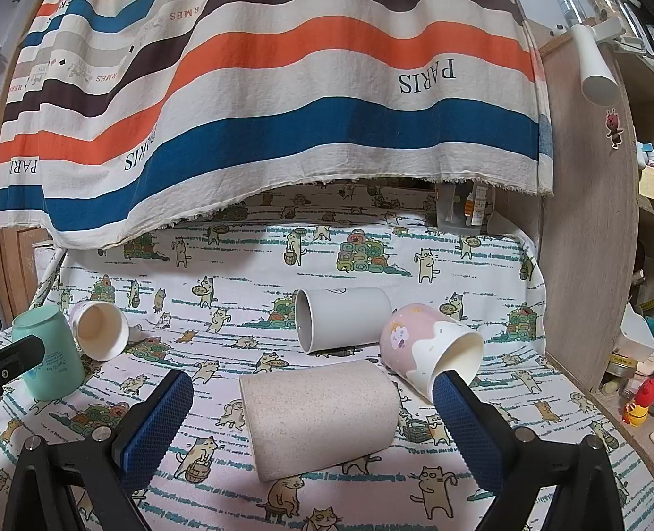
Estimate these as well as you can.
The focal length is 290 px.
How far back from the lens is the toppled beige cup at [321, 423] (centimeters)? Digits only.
16.0
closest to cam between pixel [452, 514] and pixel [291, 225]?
pixel [452, 514]
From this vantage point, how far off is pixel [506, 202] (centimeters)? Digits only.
46.8
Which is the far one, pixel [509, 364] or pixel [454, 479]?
pixel [509, 364]
